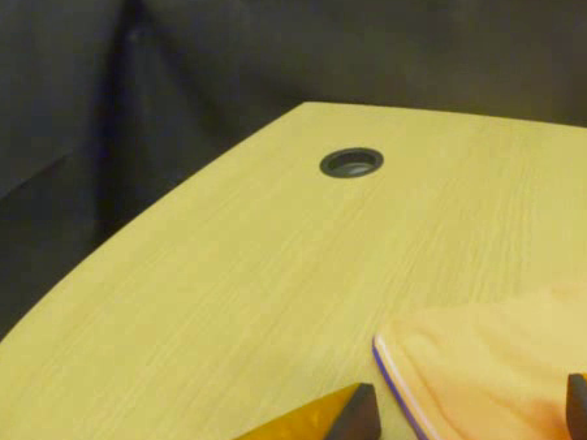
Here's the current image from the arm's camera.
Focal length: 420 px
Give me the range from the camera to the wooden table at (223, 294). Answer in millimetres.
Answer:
approx. 252 millimetres
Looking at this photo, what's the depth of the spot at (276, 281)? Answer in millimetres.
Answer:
approx. 254 millimetres
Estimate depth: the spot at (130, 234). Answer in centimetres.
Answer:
approx. 33.4 centimetres
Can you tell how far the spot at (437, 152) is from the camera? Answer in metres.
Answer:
approx. 0.360 metres
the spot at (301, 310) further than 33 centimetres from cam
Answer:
no
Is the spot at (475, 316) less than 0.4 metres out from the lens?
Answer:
yes
